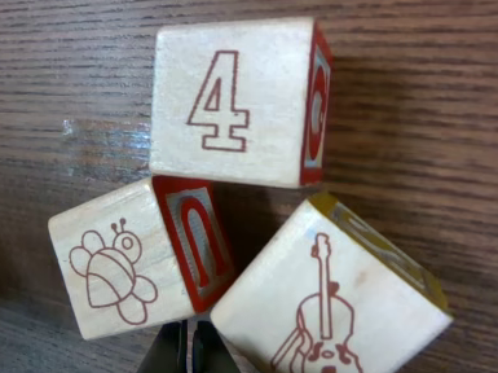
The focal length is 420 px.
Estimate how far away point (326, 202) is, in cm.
8.3
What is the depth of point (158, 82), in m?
0.082
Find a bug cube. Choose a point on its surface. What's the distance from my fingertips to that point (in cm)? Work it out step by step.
Where the fingertips would meet: at (187, 340), depth ≈ 9.5 cm
Bug cube: at (139, 241), depth ≈ 8.7 cm
Forward = object depth − fingertip depth = 8.7 − 9.5 = -0.8 cm
Right of the fingertips ≈ -1.0 cm
Down from the fingertips ≈ -2.4 cm
Total distance = √(forward² + right² + down²) = √((-0.8)² + (-1.0)² + (-2.4)²) = 2.7 cm
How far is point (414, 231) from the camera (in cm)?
9.2
